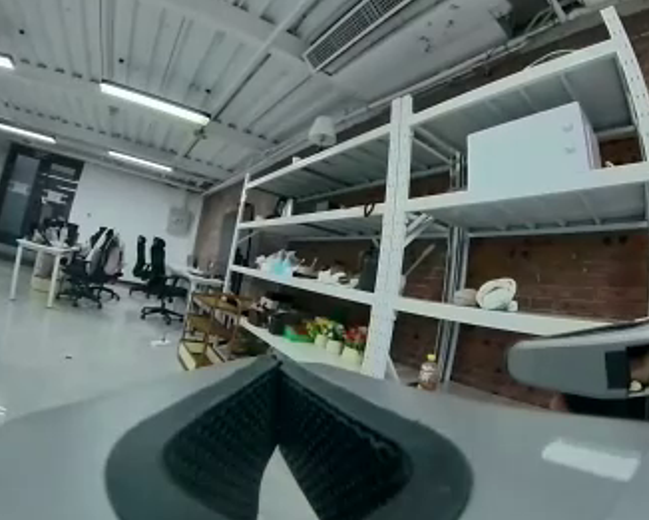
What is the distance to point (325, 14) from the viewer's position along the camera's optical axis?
1790 mm

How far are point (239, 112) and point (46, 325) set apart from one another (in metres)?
3.354

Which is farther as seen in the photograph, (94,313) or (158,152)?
(158,152)

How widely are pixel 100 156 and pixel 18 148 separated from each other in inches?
72.65

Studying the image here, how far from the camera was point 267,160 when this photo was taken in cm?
415.4

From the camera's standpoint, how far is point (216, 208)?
18.792 feet

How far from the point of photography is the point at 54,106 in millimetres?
3196

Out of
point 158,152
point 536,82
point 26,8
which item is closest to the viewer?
point 536,82

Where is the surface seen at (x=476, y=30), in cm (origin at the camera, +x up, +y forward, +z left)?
(129.8, 141.4, -96.3)

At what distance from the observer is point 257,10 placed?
68.91 inches

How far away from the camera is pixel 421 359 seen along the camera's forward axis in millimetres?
1825

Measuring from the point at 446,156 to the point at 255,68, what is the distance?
6.616ft

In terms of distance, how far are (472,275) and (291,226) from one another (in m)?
1.322

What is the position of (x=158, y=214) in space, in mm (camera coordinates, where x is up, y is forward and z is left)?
(884, 5529, 3411)

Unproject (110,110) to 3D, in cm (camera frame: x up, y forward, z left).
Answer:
(216.6, 338.4, 314.1)

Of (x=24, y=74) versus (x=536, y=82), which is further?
(x=24, y=74)

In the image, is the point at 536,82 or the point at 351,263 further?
the point at 351,263

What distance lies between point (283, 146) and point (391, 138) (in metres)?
2.789

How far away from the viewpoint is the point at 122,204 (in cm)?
504.3

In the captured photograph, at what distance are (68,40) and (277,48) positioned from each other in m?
2.295

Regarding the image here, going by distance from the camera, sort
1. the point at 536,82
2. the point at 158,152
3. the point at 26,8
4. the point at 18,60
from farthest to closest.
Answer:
1. the point at 158,152
2. the point at 18,60
3. the point at 26,8
4. the point at 536,82

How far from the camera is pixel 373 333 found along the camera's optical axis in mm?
1339

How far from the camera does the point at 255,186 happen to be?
2.819m
